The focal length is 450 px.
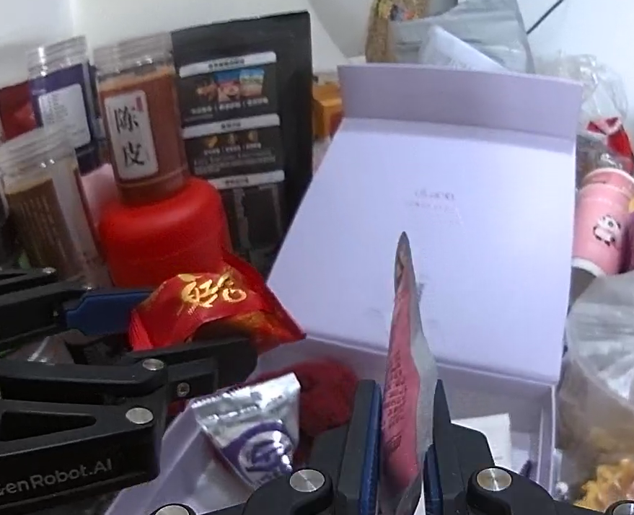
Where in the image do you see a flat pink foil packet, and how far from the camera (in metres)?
(404, 360), 0.104 metres

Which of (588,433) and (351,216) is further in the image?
(351,216)

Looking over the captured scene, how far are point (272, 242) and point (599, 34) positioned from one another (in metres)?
0.763

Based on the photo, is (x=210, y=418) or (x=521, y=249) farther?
(x=521, y=249)

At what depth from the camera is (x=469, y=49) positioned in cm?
44.6

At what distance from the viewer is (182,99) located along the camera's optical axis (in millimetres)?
360

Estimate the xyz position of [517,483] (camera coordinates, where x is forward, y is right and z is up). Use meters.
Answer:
(0.067, 0.035, -0.041)

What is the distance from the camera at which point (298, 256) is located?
349mm

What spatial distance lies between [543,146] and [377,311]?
20.4 cm

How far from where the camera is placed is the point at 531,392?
25.1cm

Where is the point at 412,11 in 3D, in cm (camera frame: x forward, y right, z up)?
(60.1, 13.2, 38.1)

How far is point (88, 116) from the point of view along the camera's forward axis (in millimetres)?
330

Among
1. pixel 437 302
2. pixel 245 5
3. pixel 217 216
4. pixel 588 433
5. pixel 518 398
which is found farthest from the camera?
pixel 245 5

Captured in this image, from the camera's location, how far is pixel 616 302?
0.790ft

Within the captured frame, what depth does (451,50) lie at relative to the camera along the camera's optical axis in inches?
17.98

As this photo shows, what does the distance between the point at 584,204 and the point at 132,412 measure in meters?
0.456

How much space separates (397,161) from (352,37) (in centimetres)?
45.4

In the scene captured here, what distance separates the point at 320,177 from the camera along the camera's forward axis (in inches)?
15.26
